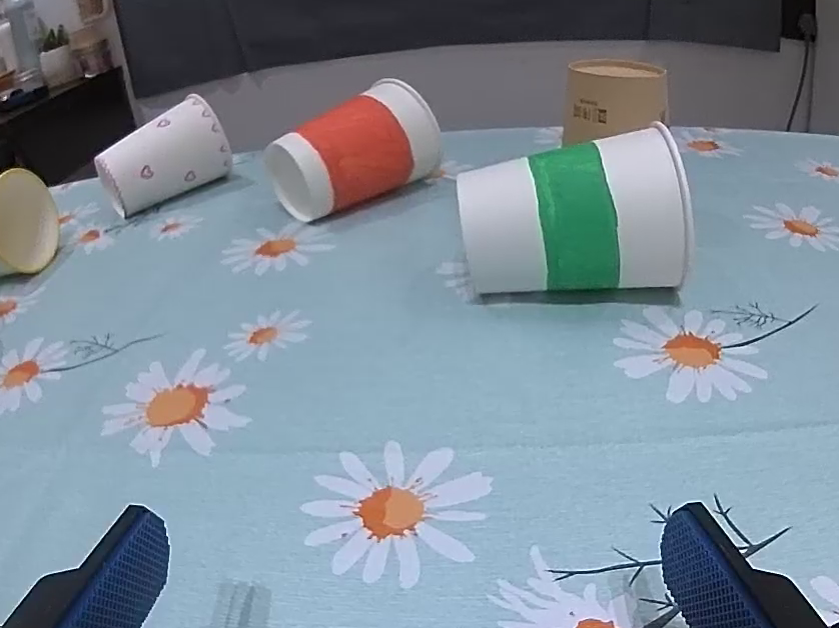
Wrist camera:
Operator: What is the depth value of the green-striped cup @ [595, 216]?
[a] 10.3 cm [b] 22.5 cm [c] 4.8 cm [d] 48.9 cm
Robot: b
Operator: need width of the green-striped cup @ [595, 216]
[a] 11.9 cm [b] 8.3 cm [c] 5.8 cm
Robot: c
